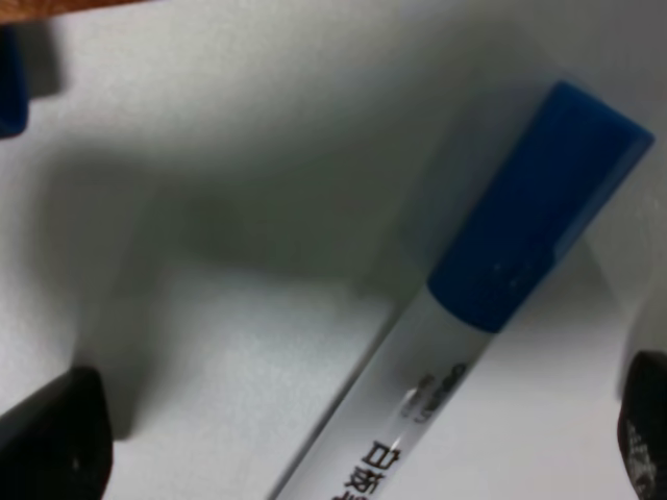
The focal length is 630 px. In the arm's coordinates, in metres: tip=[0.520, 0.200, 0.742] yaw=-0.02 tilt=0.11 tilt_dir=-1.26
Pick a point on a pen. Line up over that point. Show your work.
Pen: pixel (459, 345)
Going straight down, the gripper lands at: (356, 408)
Offset right in the image: about 0.016 m
Offset up in the image: about 0.023 m
Image right, in the arm's axes = (cos(yaw), sin(yaw)) = (cos(-0.02), sin(-0.02)) = (1.000, -0.020)
Image up, in the arm's axes = (-sin(yaw), cos(yaw)) = (0.020, 1.000)
Move = offset right * image right + offset up * image up = 0.016 * (1.000, -0.020) + 0.023 * (0.020, 1.000) = (0.016, 0.023) m
Goal = tip + move = (0.520, 0.200) + (0.016, 0.023) = (0.536, 0.223) m
Distance to move = sqrt(0.016^2 + 0.023^2) = 0.028 m
Lined up before the move (within 0.02 m)? 0.028 >= 0.02, so no
